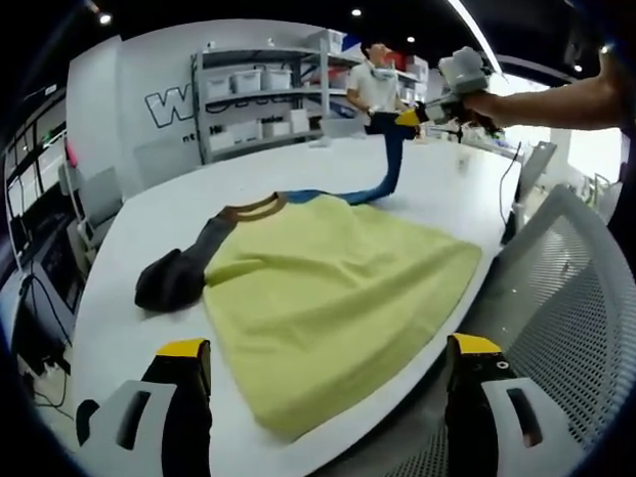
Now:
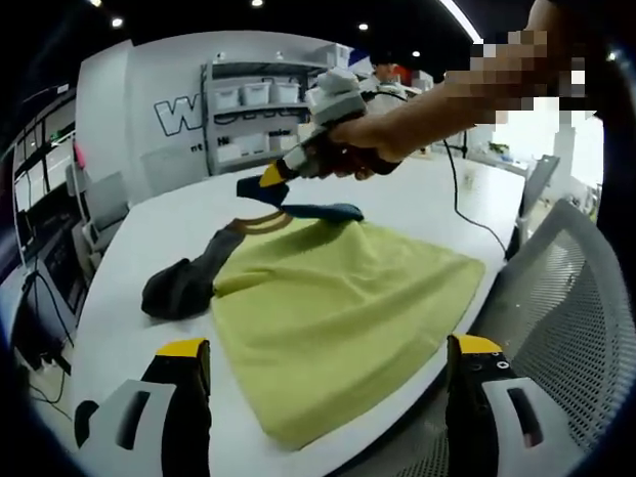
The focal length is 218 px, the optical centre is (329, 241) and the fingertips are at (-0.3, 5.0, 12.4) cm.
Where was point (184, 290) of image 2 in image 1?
[176, 281]
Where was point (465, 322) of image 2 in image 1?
[462, 307]
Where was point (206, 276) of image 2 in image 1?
[198, 266]
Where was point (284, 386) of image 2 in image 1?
[277, 375]
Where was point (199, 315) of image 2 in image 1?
[191, 306]
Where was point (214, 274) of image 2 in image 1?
[206, 264]
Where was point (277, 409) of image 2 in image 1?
[271, 399]
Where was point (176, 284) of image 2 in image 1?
[168, 275]
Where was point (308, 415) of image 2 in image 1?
[304, 404]
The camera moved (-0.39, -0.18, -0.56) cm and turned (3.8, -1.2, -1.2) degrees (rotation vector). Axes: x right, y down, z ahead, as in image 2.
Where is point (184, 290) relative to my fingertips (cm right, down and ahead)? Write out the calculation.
Same point in image 1: (176, 281)
Lens distortion: too large to triangulate
Depth by eye ≈ 22.7 cm
Right of the camera ≈ -18.3 cm
Down from the camera ≈ 6.3 cm
From the fingertips = (right, down, depth) - fingertips = (-18.3, 6.3, 22.7) - (-0.3, 5.0, 12.4) = (-18.0, 1.3, 10.3) cm
Between the fingers? no
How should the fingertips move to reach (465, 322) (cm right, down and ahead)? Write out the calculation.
Same point in image 1: (462, 307)
Lens distortion: too large to triangulate
Depth by eye ≈ 20.9 cm
Right of the camera ≈ 16.1 cm
Down from the camera ≈ 9.7 cm
From the fingertips = (right, down, depth) - fingertips = (16.1, 9.7, 20.9) - (-0.3, 5.0, 12.4) = (16.4, 4.7, 8.5) cm
Between the fingers? no
